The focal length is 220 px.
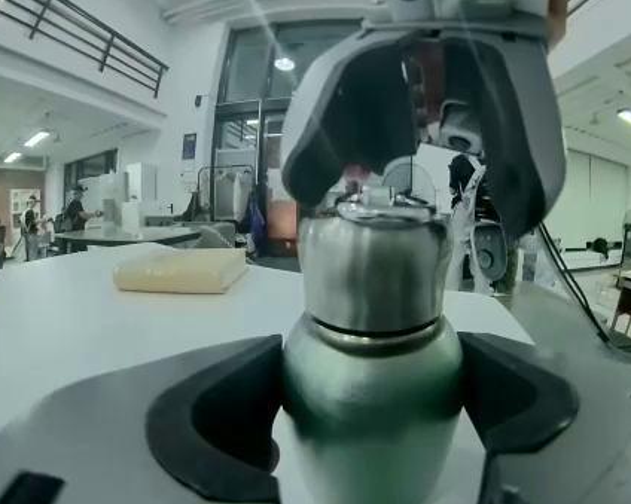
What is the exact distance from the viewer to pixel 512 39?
46mm

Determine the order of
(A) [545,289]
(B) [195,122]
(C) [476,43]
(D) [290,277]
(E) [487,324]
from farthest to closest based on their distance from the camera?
1. (B) [195,122]
2. (A) [545,289]
3. (D) [290,277]
4. (E) [487,324]
5. (C) [476,43]

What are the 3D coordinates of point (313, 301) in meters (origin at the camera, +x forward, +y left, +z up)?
(0.078, 0.001, -0.017)

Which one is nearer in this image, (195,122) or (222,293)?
(222,293)

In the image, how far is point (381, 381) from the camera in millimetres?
66

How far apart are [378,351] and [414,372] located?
0.049 ft

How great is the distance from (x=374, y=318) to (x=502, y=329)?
0.256m

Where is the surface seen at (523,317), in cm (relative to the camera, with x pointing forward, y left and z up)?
(169.4, -210.4, -76.3)

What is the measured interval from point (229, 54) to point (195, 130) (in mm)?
1659

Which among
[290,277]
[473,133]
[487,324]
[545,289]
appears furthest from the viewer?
[545,289]

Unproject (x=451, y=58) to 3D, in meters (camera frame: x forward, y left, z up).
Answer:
(0.068, -0.058, 0.090)

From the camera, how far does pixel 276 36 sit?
10.522ft

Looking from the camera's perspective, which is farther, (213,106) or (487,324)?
(213,106)

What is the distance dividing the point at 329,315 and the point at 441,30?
5.35 inches

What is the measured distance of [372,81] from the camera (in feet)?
0.292

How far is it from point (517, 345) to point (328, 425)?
76 millimetres

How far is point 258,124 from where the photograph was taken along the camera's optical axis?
355.5 centimetres

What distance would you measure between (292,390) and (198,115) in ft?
15.415

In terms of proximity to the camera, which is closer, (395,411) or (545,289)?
(395,411)

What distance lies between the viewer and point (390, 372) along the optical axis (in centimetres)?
6.7

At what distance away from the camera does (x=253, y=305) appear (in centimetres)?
34.1

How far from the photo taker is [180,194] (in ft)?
12.620

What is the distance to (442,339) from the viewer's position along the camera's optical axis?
2.84 inches
